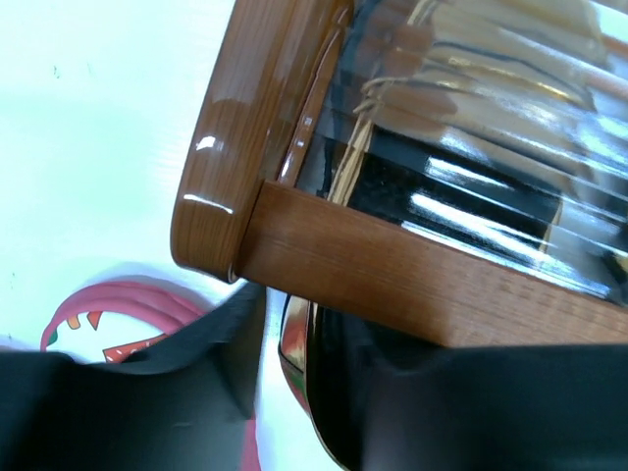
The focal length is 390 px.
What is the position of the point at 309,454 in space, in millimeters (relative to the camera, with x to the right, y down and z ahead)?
(-5, 145, 258)

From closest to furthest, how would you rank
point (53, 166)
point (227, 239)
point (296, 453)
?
point (227, 239), point (53, 166), point (296, 453)

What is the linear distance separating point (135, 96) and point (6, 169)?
90mm

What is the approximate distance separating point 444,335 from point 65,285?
243mm

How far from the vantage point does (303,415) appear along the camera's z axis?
252mm

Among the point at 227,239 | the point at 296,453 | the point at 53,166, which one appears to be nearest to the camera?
the point at 227,239

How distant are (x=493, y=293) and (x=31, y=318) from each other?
0.901 ft

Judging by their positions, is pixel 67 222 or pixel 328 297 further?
pixel 67 222

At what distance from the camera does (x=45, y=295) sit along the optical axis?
0.782 feet

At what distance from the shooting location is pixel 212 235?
66mm

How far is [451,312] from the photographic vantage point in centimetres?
7.6

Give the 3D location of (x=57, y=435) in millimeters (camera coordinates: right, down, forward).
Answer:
(-27, 20, 40)

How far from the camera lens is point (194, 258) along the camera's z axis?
68mm

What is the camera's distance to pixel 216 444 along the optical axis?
0.287 feet

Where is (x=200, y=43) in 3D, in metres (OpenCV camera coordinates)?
(-0.065, -0.110, 0.213)

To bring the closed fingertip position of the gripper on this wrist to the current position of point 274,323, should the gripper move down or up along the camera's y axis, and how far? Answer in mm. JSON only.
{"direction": "down", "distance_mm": 35}

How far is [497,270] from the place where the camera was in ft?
0.24

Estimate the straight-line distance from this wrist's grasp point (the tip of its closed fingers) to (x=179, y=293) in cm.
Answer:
11.1

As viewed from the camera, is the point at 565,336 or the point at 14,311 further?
the point at 14,311

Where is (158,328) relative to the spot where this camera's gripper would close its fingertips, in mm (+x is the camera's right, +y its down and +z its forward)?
(-80, 31, 58)

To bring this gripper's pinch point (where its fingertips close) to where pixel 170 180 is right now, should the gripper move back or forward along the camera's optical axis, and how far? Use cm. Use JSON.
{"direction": "forward", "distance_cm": 7.7}

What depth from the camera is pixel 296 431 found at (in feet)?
0.84

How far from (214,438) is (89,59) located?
22.2 centimetres

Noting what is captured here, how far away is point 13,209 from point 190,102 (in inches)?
5.00

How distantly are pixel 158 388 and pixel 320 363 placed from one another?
6.9 cm

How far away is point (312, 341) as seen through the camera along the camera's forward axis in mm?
118

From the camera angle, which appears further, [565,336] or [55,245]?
[55,245]
